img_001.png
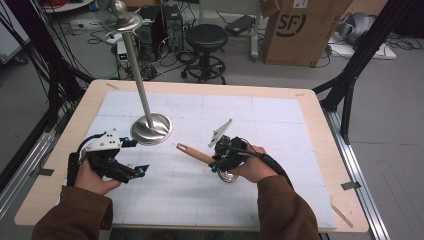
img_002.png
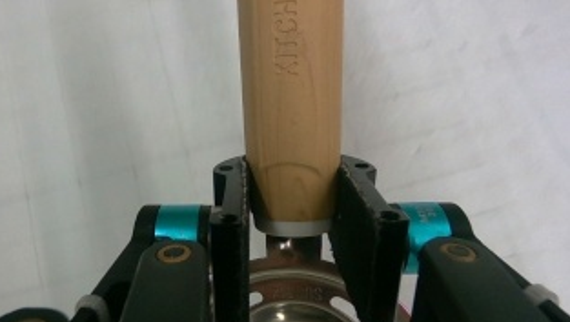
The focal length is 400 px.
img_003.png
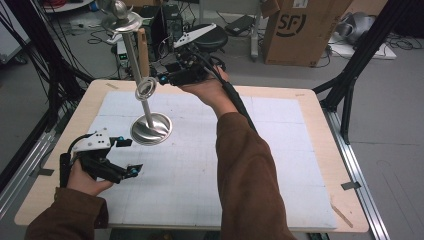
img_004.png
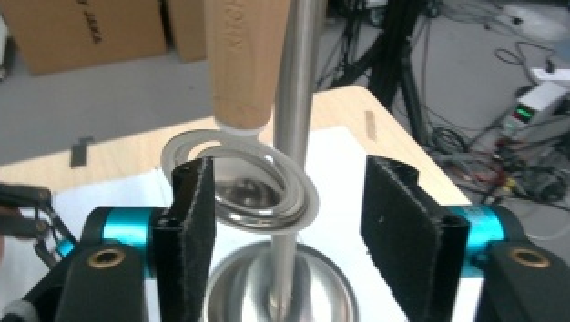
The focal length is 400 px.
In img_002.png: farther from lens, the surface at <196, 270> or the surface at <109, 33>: surface at <109, 33>
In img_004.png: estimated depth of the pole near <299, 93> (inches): 7
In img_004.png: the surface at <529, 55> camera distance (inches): 81
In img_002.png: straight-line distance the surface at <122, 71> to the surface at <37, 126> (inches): 2
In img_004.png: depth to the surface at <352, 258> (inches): 16
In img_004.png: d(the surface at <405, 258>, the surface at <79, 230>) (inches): 16
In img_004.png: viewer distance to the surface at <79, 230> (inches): 16
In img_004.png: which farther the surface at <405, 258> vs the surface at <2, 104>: surface at <2, 104>
